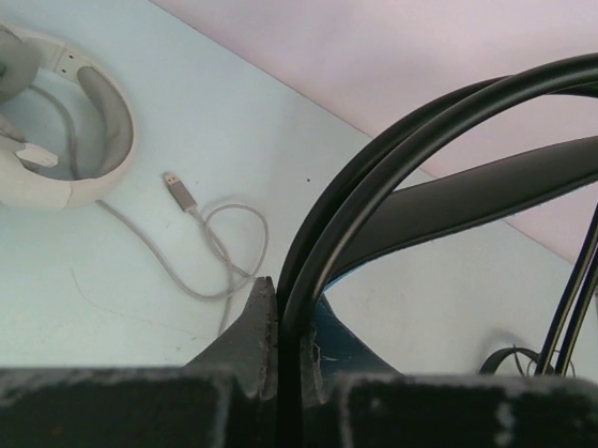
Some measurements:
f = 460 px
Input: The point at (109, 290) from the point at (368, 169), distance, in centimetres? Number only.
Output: 41.0
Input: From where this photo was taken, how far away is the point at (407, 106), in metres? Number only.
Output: 0.674
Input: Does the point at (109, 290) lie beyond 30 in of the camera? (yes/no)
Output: No
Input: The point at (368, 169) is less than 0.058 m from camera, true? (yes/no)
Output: No
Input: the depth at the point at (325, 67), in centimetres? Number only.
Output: 64.9
